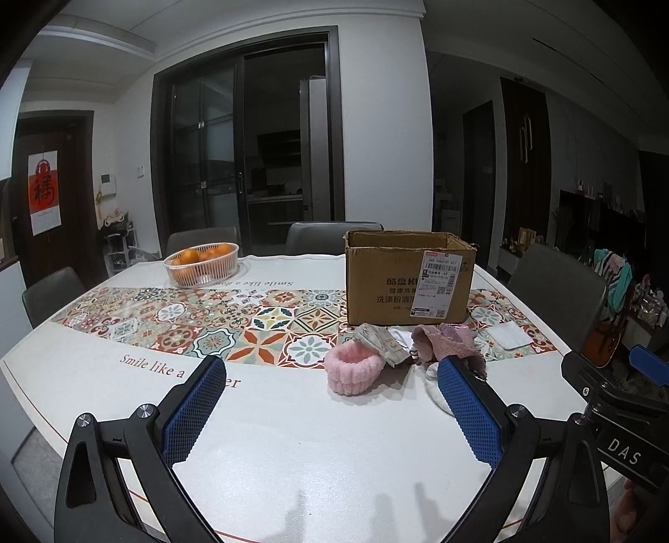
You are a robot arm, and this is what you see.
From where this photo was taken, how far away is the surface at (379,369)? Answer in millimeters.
around 315mm

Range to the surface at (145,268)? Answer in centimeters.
around 89.0cm

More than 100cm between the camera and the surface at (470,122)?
yes

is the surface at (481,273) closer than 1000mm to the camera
yes

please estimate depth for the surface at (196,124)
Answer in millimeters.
around 1539mm

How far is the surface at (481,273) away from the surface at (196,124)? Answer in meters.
around 2.140m

